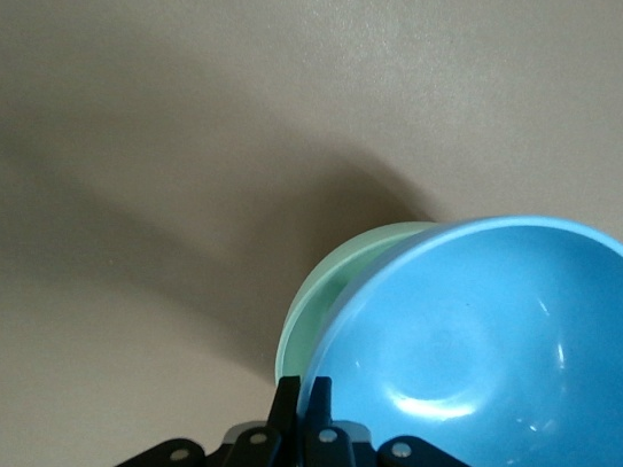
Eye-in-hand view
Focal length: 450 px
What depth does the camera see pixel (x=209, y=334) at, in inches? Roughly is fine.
10in, roughly.
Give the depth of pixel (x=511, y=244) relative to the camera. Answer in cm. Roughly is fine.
Close to 15cm.
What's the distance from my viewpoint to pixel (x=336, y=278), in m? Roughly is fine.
Close to 0.18m.
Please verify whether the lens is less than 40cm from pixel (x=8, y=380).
yes
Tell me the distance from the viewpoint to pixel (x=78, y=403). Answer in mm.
That's 253mm.
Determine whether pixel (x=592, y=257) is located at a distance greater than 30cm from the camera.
no
